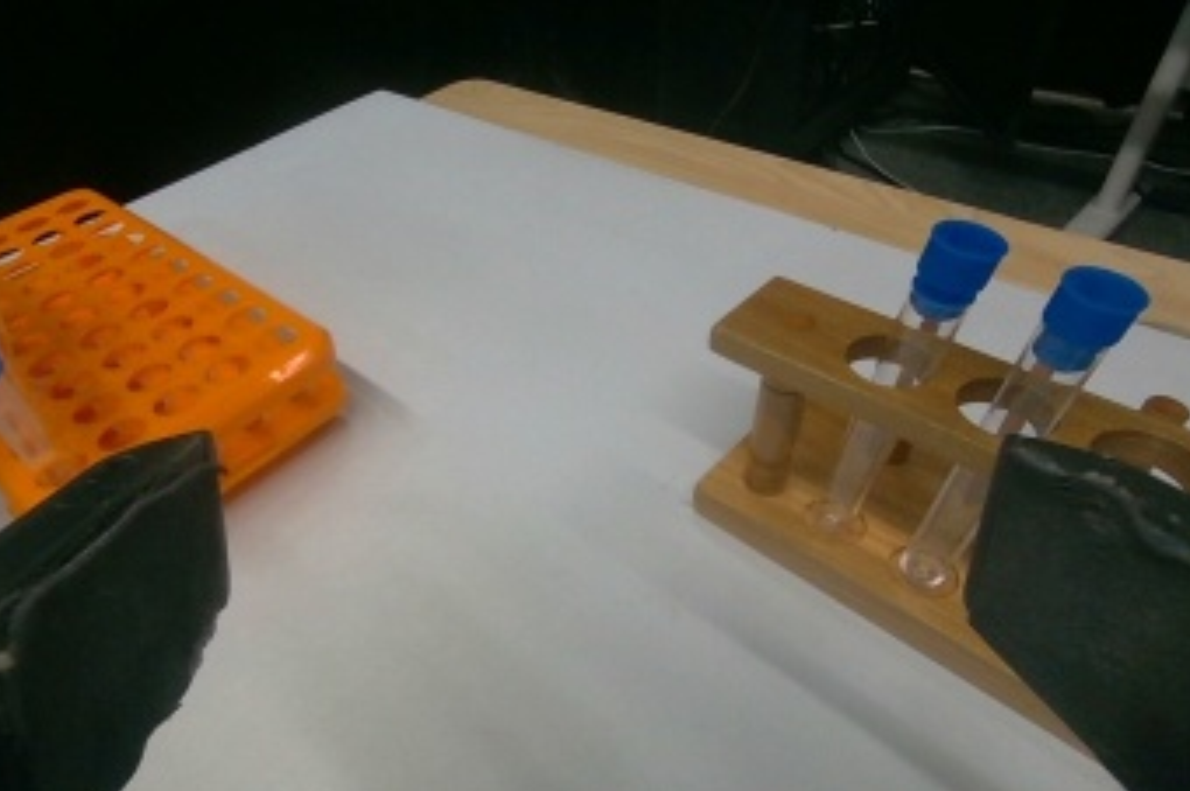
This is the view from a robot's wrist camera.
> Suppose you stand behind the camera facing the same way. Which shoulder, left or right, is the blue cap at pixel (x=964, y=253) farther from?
left
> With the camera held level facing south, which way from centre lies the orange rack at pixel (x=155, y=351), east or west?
east
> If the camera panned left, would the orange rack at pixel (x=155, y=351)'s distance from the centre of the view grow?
no
